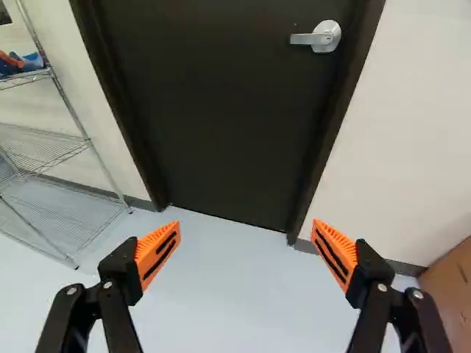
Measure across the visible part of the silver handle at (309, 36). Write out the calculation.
True size ≈ 14.5 cm
Edges: (290, 36), (341, 36)
Size in the image = 341 - 290 = 51 px
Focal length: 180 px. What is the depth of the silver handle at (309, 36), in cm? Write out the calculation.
Distance from the camera = focal length × true size / size in the image = 180 × 14.5 / 51 = 51.2 cm
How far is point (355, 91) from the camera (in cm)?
51.8
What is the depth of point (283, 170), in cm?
84.0
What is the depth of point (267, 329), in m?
0.727
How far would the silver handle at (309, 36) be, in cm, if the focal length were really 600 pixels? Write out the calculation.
Distance from the camera = focal length × true size / size in the image = 600 × 14.5 / 51 = 170.6 cm
